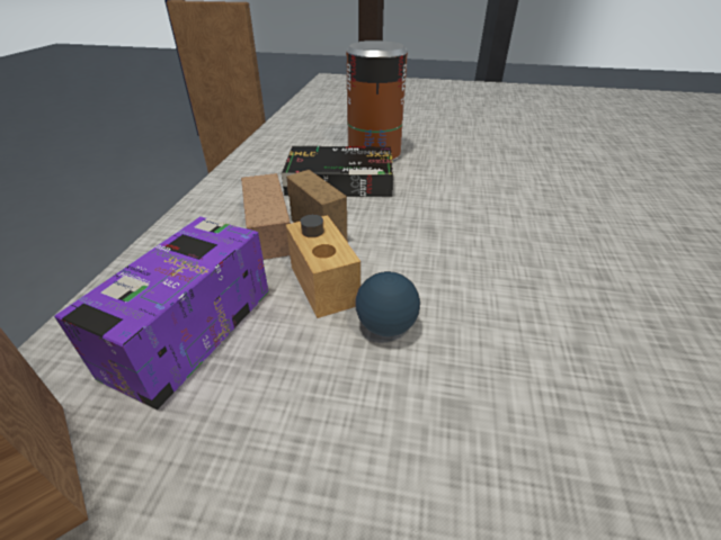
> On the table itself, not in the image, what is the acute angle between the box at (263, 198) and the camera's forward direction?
16°
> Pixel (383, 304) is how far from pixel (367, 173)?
20cm
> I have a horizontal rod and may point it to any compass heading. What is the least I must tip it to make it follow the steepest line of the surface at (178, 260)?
0°
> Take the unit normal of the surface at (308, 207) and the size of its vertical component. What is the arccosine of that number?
90°
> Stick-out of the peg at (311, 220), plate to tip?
1cm
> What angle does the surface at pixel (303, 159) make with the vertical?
90°
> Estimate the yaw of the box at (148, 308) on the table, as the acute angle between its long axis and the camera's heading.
24°
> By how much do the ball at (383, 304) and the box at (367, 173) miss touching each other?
16cm
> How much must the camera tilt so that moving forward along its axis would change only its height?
51°
